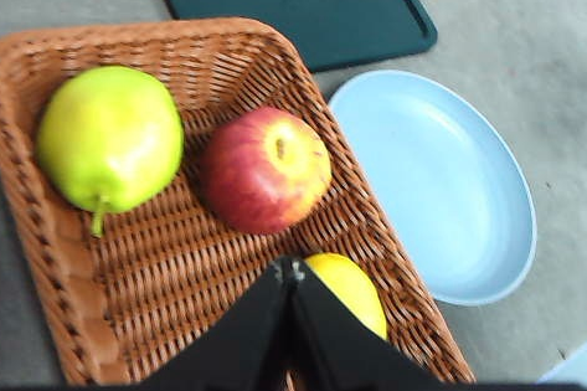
Would you mind estimating how wide the green pear located at [109, 137] is in centimetres? Answer in JSON.
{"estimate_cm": 7.5}

Please determine how far apart the green pear located at [109, 137] and the lemon located at [338, 272] are. Answer in centimetres. Answer in JSON.
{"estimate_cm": 13.6}

Can you tell me whether the green pear located at [109, 137] or the light-blue plate located at [446, 179] is closer to the camera? Answer in JSON.
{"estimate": "green pear"}

How far off is the wicker basket located at [128, 297] from whoever took this picture in centimetres? Answer in JSON.
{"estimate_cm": 30.7}

